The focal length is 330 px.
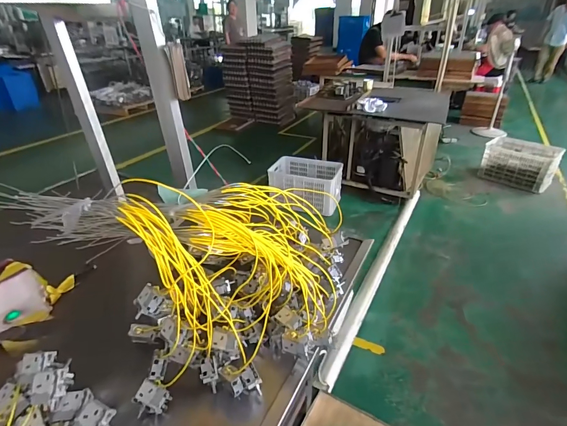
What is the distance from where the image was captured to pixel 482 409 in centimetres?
124.0

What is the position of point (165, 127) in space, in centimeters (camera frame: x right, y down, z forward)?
(-27.9, -20.3, 79.3)

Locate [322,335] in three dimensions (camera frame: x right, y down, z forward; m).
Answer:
(0.073, 0.231, 0.631)

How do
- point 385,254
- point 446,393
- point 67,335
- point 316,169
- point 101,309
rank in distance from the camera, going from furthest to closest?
point 316,169 > point 385,254 > point 446,393 > point 101,309 > point 67,335

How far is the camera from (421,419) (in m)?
1.21

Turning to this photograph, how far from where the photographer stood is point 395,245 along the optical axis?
197.1 centimetres

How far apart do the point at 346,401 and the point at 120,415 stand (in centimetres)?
98.4

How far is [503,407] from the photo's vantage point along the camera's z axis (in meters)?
1.22

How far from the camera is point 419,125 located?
6.810 feet

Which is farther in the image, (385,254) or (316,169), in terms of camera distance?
(316,169)

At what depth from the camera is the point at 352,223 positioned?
2210 millimetres

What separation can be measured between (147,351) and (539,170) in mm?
2530

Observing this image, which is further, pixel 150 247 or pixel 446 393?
pixel 446 393

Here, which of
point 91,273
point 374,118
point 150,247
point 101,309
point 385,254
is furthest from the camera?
point 374,118

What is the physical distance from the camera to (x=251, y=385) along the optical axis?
0.56 m

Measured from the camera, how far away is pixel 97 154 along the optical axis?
38.39 inches

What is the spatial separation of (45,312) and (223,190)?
497 mm

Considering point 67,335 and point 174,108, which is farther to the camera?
point 174,108

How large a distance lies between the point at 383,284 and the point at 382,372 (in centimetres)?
48.8

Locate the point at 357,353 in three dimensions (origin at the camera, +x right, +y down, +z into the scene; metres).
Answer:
(0.320, 0.605, 1.442)

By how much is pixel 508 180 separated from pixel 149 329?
255.5cm

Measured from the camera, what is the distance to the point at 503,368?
1.26 meters

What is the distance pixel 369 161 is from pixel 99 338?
7.176ft
